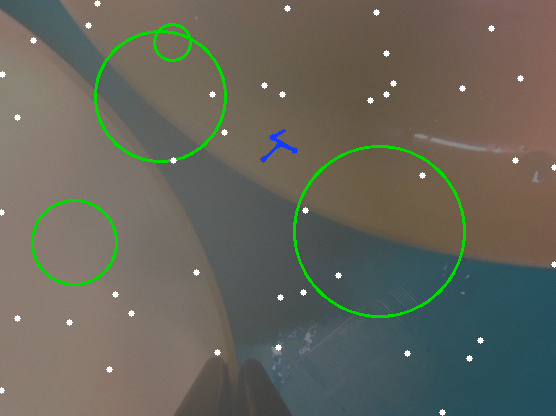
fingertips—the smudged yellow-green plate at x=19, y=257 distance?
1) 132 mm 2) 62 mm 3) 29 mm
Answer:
2
